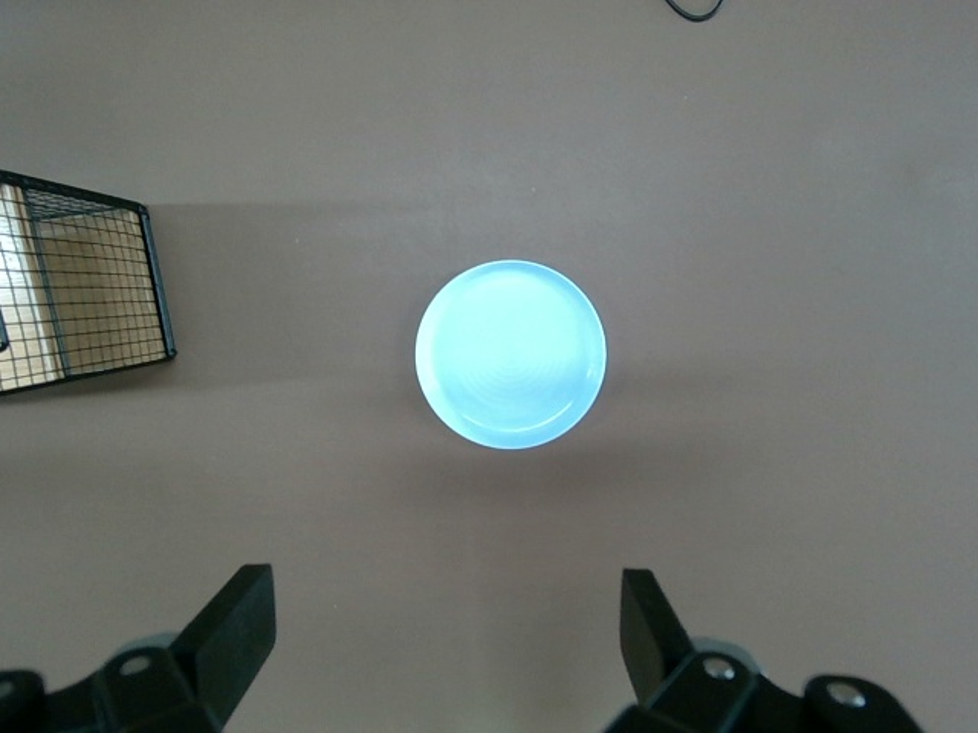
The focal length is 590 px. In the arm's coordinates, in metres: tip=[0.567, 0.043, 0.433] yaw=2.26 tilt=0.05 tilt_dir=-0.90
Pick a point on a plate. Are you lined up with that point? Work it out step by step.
Plate: pixel (511, 351)
Spot straight below the gripper: (499, 378)
Gap right in the image ≈ 0.012 m
Gap up in the image ≈ 0.027 m
Image right, in the arm's axes = (cos(yaw), sin(yaw)) = (cos(2.26), sin(2.26)) = (-0.636, 0.772)
Image up, in the arm's axes = (-sin(yaw), cos(yaw)) = (-0.772, -0.636)
Move = gap right × image right + gap up × image up = 0.012 × (-0.636, 0.772) + 0.027 × (-0.772, -0.636) = (-0.028, -0.008) m
Goal = tip + move = (0.567, 0.043) + (-0.028, -0.008) = (0.539, 0.035) m
Length of the move = √((-0.028)² + (-0.008)²) = 0.029 m
Lined up (within 0.02 m)? 0.029 ≥ 0.02, so no
